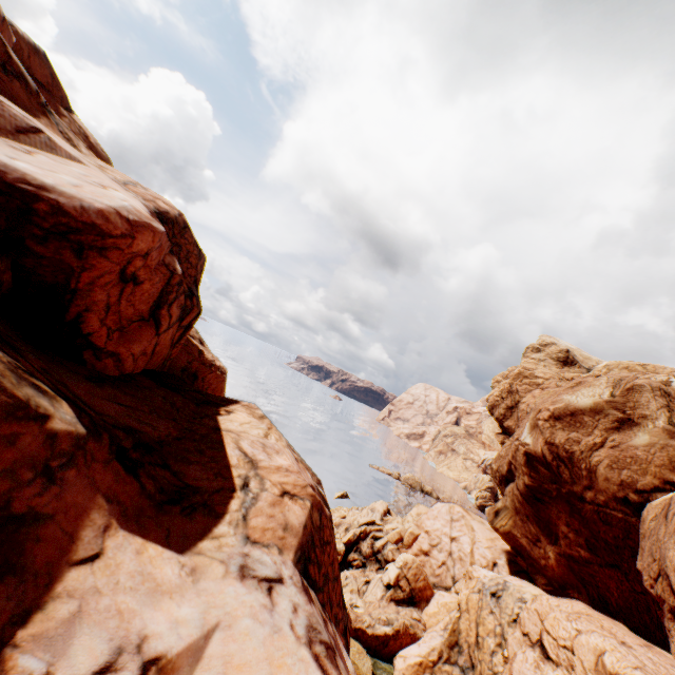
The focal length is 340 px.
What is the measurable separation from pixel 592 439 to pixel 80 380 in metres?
25.2

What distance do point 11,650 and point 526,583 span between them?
29932 millimetres

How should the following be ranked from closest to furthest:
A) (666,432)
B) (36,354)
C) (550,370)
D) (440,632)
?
(36,354)
(666,432)
(440,632)
(550,370)

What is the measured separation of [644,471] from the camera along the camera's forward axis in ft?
56.9

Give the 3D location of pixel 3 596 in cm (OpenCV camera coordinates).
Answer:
(-501, 389, 507)

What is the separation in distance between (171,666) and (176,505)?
11.5 ft

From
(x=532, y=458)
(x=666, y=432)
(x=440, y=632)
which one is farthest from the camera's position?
(x=440, y=632)

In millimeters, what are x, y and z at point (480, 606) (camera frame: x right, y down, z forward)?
(10447, 19699, 24672)

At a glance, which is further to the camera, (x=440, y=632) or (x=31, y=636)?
(x=440, y=632)

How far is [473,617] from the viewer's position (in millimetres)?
24859

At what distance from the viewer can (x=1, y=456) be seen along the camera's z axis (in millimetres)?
5781

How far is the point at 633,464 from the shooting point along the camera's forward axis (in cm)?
1783

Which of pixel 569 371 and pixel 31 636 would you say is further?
pixel 569 371

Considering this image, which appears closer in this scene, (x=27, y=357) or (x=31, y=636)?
(x=31, y=636)

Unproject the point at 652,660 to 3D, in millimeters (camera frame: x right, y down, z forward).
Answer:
(14692, 15086, 15750)

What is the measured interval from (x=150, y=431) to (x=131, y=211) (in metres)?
6.94

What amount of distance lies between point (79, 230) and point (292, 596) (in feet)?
36.2

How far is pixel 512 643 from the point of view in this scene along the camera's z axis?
70.2 feet

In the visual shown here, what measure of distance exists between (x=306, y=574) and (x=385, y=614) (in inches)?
914

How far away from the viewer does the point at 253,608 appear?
7.55 metres

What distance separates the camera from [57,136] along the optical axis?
1388 centimetres

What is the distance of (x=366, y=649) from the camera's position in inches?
1000

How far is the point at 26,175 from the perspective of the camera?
886 centimetres
